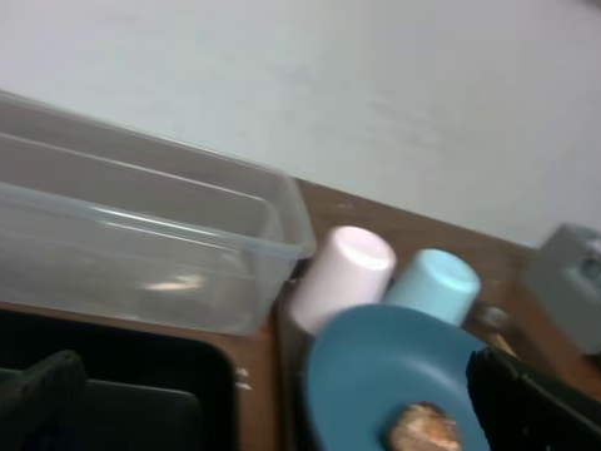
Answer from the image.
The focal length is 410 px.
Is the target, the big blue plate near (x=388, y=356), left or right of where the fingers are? right
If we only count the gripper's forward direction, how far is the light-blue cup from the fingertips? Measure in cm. 21.7 cm
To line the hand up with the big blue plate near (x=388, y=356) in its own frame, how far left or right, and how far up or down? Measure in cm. right: 9.4 cm, then down: 17.8 cm
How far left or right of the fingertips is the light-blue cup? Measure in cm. right: 13.4 cm
